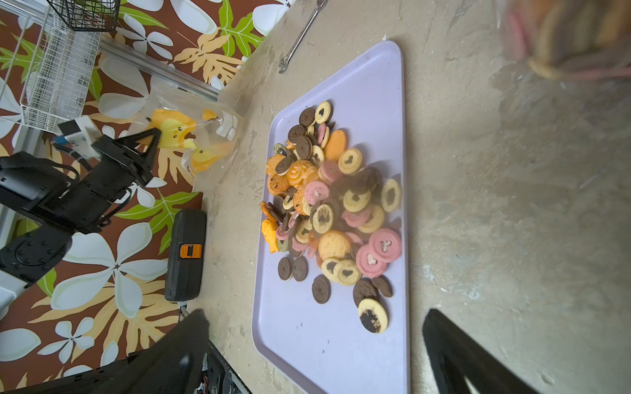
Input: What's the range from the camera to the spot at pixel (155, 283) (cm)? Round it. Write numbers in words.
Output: Seventy-one centimetres.
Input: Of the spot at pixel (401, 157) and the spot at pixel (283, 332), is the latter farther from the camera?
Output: Yep.
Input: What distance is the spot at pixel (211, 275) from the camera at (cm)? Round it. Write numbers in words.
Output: Fifty-nine centimetres.
